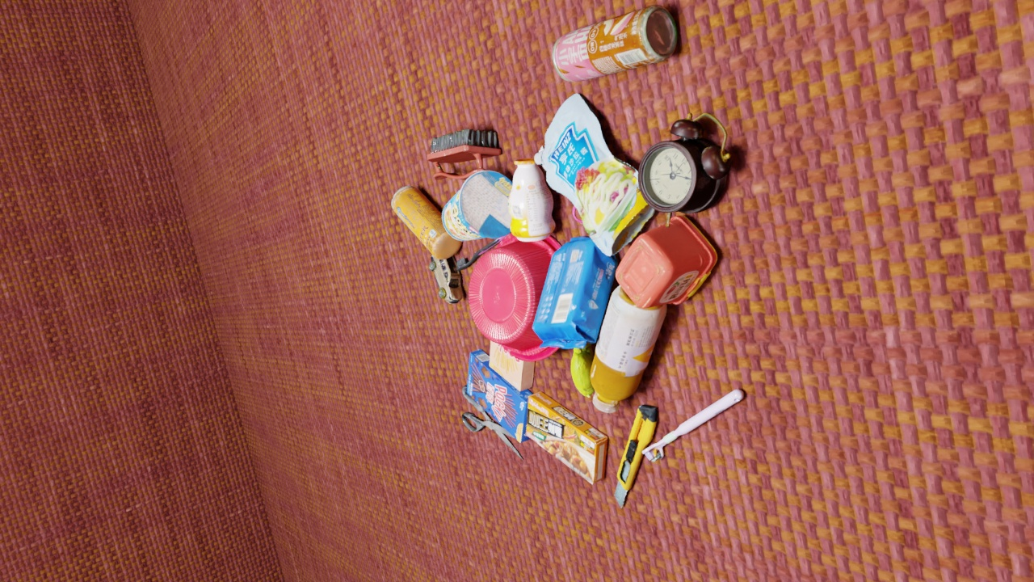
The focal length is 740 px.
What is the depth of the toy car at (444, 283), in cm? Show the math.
Edges: (441, 259), (455, 303)
Actual span ≈ 7.9 cm
Apparent span = sqrt((455 - 441)^2 + (303 - 259)^2) = 46 px
Depth = focal length * actual span / apparent span = 740 * 7.9 / 46 = 127.1 cm
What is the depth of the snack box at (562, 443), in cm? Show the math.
Edges: (527, 407), (605, 464)
Actual span ≈ 14.4 cm
Apparent span = sqrt((605 - 527)^2 + (464 - 407)^2) = 97 px
Depth = focal length * actual span / apparent span = 740 * 14.4 / 97 = 109.9 cm
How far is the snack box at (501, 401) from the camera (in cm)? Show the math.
Edges: (470, 352), (526, 439)
Actual span ≈ 17.1 cm
Apparent span = sqrt((526 - 470)^2 + (439 - 352)^2) = 103 px
Depth = focal length * actual span / apparent span = 740 * 17.1 / 103 = 122.9 cm
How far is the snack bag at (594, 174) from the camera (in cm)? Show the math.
Edges: (552, 120), (636, 236)
Actual span ≈ 17.5 cm
Apparent span = sqrt((636 - 552)^2 + (236 - 120)^2) = 143 px
Depth = focal length * actual span / apparent span = 740 * 17.5 / 143 = 90.6 cm
